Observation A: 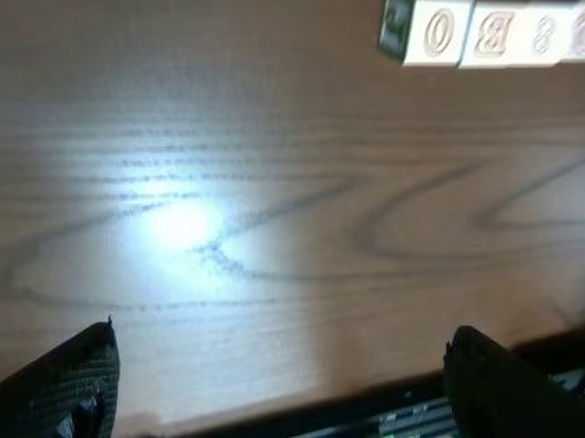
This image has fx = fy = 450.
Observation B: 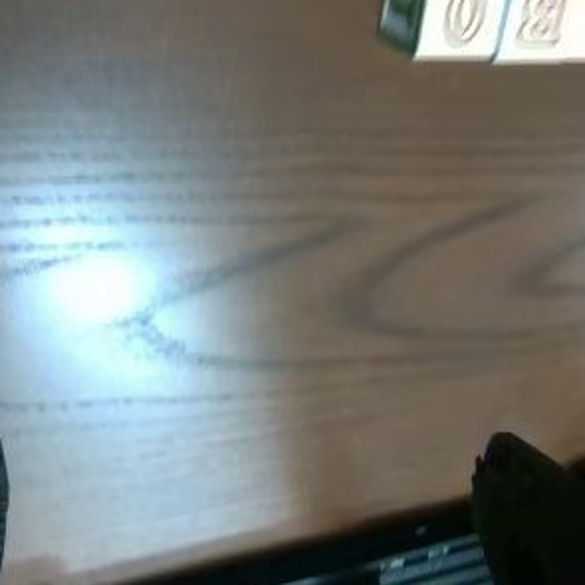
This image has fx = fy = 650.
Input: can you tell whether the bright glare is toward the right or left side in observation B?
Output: left
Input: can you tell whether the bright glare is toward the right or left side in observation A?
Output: left
